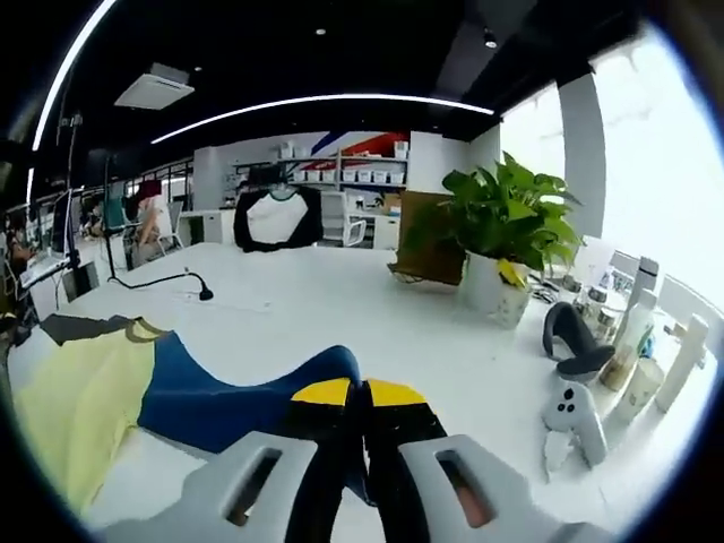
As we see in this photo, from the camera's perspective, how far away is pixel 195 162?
495.9 centimetres

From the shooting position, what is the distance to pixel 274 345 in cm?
35.4

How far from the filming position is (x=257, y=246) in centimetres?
95.5

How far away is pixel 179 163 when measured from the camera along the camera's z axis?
4901 millimetres

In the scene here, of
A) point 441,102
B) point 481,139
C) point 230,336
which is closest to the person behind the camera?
point 230,336

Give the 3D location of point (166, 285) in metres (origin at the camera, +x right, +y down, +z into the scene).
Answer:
(-0.557, 0.043, 0.526)

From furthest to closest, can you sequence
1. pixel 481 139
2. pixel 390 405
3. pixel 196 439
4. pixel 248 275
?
1. pixel 481 139
2. pixel 248 275
3. pixel 196 439
4. pixel 390 405

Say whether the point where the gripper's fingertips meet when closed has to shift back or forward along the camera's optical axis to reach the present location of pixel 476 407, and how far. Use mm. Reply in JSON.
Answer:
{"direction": "forward", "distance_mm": 109}

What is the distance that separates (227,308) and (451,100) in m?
4.27

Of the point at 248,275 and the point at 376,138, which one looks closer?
the point at 248,275

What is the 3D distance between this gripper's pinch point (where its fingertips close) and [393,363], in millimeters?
221

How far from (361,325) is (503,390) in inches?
10.76

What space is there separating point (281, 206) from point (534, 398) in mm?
1180

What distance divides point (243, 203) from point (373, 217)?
74.72 inches

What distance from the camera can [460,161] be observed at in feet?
14.78

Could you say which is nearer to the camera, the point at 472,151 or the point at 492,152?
the point at 492,152

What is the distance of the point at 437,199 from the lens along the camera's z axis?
630 millimetres

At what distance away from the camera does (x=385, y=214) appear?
9.452ft

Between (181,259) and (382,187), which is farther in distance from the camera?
(382,187)

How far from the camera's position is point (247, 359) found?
0.31 meters

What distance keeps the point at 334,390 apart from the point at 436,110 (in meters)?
5.10

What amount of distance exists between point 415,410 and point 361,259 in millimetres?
801

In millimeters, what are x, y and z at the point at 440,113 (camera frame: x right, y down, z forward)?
(1649, -3185, 3866)

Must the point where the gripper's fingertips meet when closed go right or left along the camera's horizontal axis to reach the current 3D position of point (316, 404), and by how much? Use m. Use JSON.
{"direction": "left", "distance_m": 0.028}

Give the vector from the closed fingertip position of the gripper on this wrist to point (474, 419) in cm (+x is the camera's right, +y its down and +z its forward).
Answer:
(12.6, 12.1, 9.2)

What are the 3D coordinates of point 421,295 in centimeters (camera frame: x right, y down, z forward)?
(15.3, 6.1, 57.2)

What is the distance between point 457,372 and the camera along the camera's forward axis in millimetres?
306
